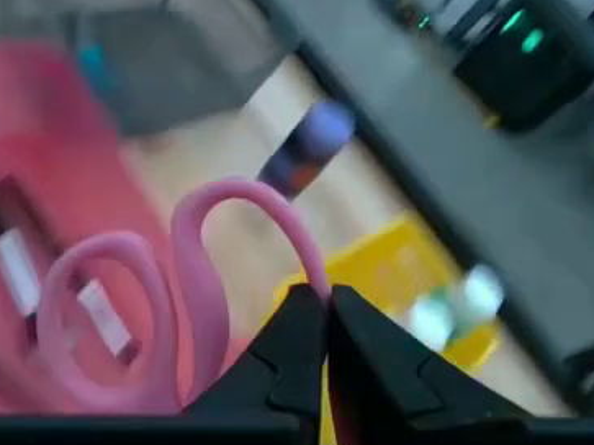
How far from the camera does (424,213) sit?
0.508 meters

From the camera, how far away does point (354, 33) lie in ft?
8.439

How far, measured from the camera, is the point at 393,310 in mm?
418

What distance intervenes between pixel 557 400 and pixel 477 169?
2141mm

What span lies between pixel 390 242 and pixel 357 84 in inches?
80.67

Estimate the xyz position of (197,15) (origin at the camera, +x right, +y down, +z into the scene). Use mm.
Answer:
(-90, -187, 474)

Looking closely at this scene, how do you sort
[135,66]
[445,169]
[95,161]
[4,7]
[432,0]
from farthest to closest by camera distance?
[432,0], [445,169], [135,66], [4,7], [95,161]

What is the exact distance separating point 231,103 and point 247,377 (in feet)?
1.269

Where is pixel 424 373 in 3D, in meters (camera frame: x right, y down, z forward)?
(0.016, 0.019, 0.069)

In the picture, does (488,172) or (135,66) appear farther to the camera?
(488,172)

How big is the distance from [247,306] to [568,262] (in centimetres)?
245.7

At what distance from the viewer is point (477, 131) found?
2.694 meters

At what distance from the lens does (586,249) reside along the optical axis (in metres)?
2.621

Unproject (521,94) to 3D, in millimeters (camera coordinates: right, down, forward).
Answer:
(1134, -652, 2735)

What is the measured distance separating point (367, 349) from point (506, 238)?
7.856 feet

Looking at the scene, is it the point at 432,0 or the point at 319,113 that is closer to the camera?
the point at 319,113

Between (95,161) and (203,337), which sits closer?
(203,337)

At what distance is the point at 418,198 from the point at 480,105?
258.2 cm

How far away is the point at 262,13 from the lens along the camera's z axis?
1.434 ft

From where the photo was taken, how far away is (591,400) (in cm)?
47.1

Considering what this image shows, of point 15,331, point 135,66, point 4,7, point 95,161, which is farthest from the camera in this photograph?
point 135,66

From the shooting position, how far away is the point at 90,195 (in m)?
0.317

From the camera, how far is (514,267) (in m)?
2.215
